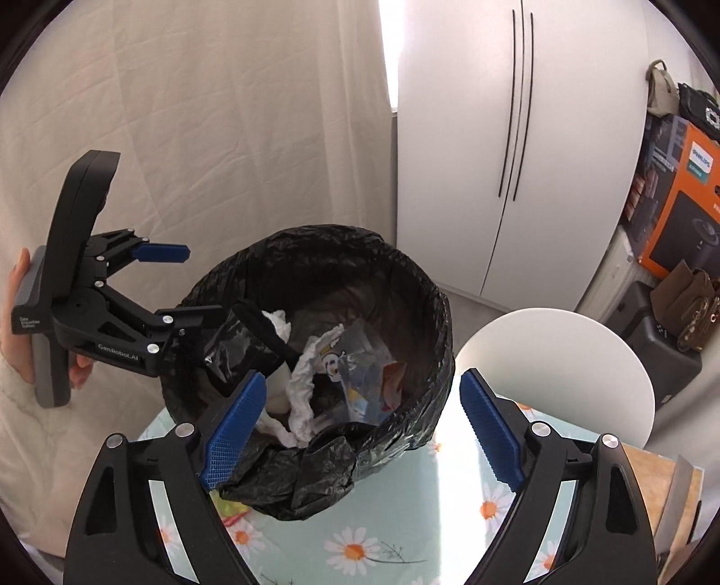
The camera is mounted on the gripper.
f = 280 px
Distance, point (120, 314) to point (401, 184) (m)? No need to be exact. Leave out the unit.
1.24

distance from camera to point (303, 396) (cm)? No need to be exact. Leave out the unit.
28

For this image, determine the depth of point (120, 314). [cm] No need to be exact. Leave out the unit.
12

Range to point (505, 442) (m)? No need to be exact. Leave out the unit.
0.07

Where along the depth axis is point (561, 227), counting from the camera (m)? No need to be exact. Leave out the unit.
0.87

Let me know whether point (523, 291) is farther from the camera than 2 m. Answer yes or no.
No.

